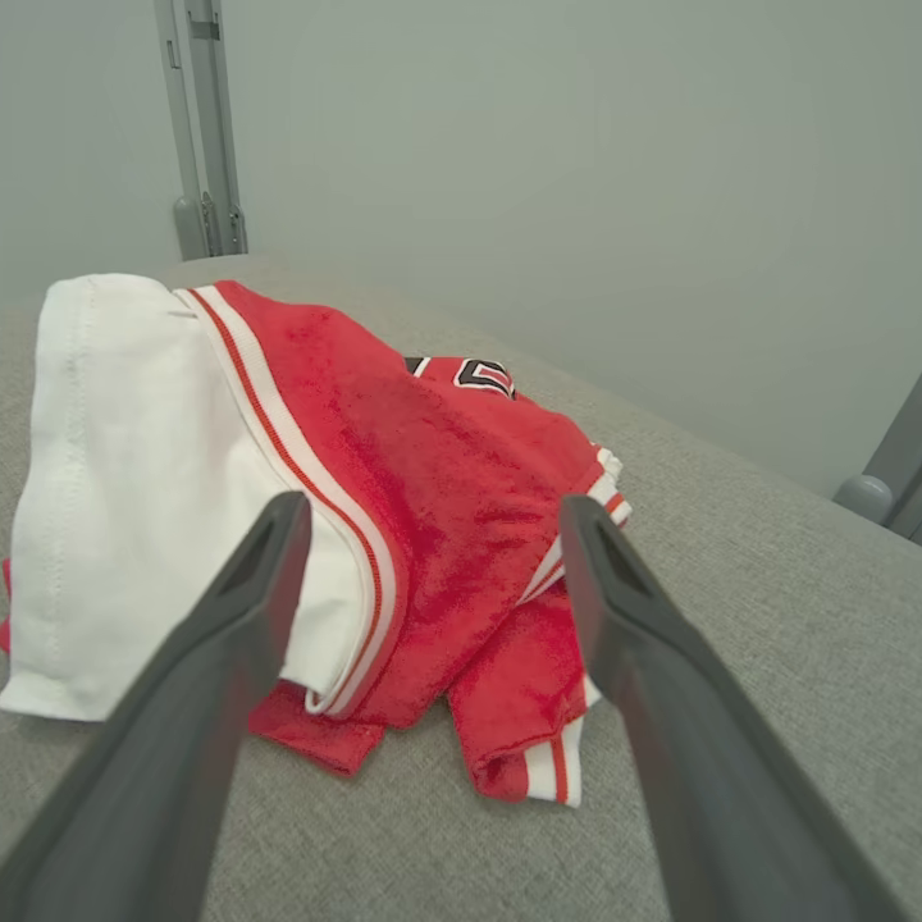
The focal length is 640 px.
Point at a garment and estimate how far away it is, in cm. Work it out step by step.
Position in the image: (222, 398)
Edge pixels: (278, 741), (351, 320)
Span in pixels = √((351 - 278)² + (741 - 320)²) = 427 px
Real span ≈ 13.7 cm
Distance from the camera = focal length × real span / span in pixels = 640 × 13.7 / 427 = 20.5 cm
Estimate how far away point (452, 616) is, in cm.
19.0
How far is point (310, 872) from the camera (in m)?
0.160
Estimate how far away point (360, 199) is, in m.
0.843
